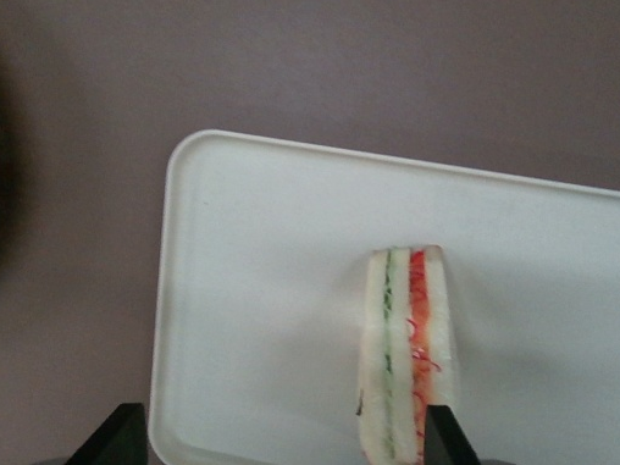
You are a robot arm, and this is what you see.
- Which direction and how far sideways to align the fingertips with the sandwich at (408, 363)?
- Should be 6.1cm right.
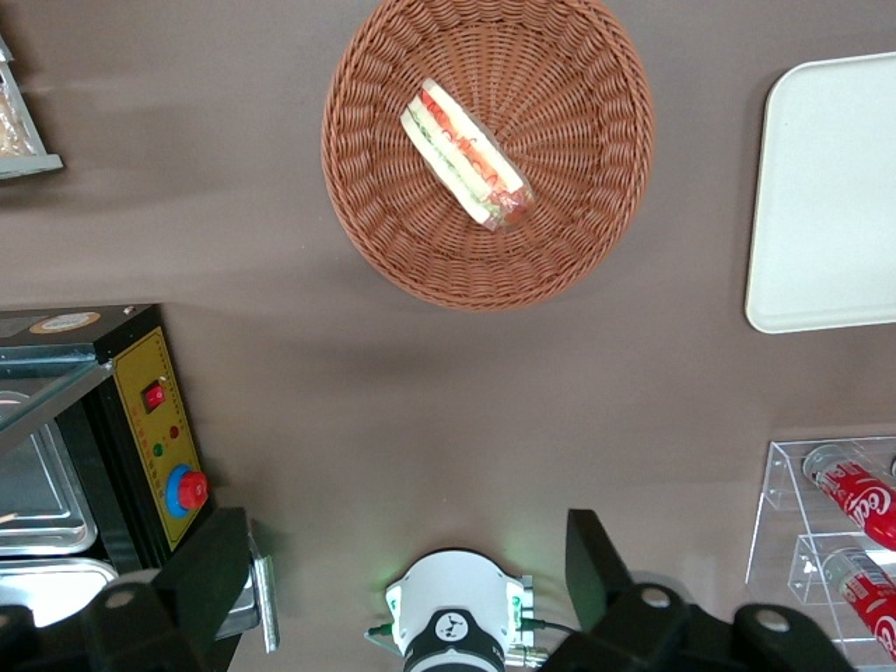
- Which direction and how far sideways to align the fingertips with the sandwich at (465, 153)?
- Should be 2.5cm right.
